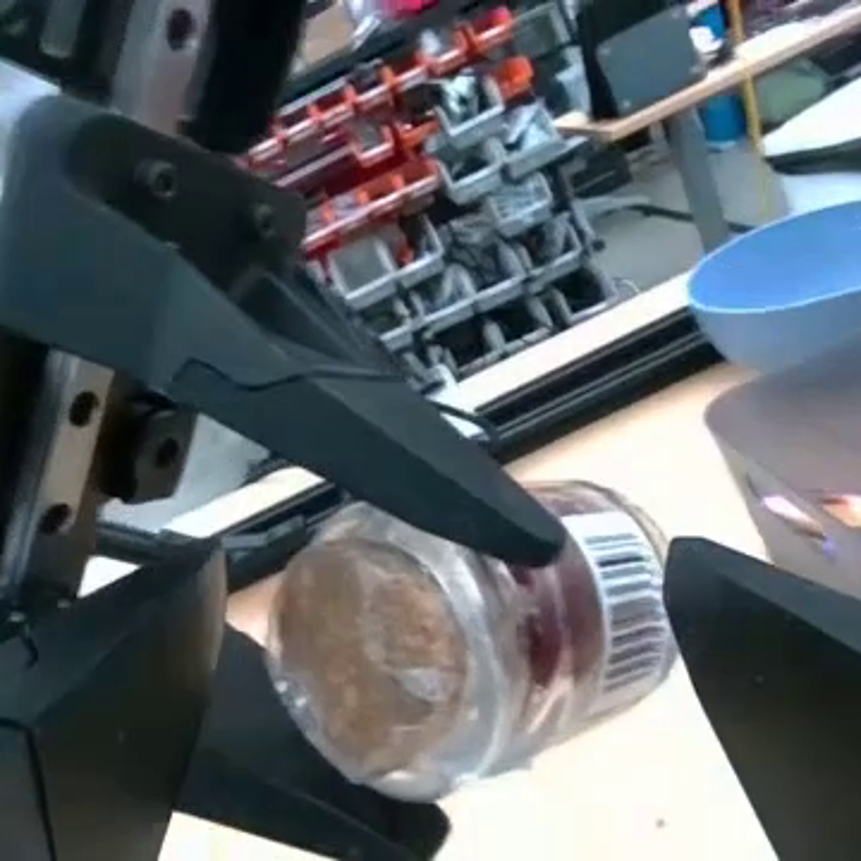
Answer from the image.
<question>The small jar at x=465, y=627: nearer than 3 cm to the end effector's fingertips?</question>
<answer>Yes</answer>
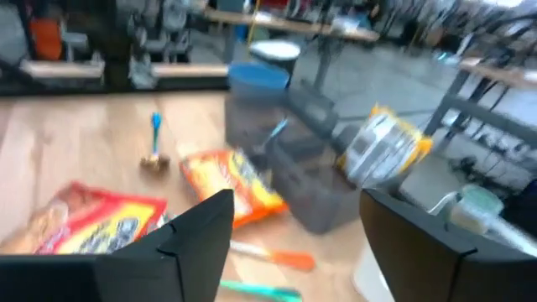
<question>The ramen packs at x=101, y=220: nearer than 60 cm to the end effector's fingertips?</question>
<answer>Yes</answer>
